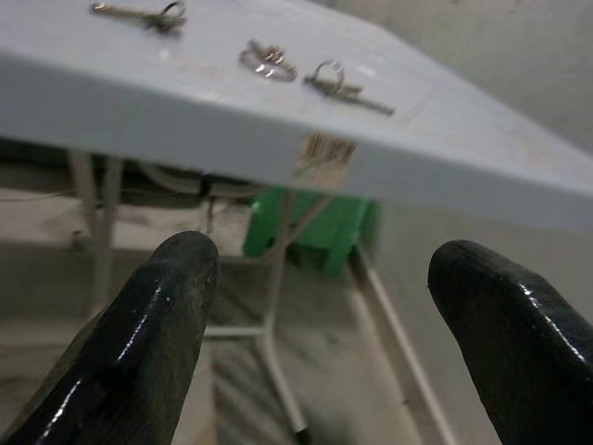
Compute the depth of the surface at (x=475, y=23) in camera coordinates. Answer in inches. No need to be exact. 37 in.
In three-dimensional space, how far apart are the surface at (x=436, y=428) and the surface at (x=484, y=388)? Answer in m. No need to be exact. 0.95 m.
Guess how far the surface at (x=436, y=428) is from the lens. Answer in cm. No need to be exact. 88 cm.
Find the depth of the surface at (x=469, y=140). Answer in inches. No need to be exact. 13 in.
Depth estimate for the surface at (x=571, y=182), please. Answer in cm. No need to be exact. 32 cm.
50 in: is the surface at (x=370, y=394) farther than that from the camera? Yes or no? No.
